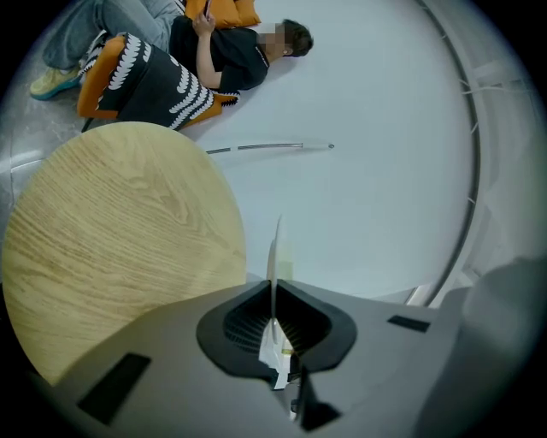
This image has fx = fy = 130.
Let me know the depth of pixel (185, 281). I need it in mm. 200 mm
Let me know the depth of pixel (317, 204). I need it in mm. 724 mm
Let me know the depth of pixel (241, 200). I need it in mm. 786 mm
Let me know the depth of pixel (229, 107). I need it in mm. 595 mm
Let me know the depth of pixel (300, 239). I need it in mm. 817 mm
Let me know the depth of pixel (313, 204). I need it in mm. 726 mm
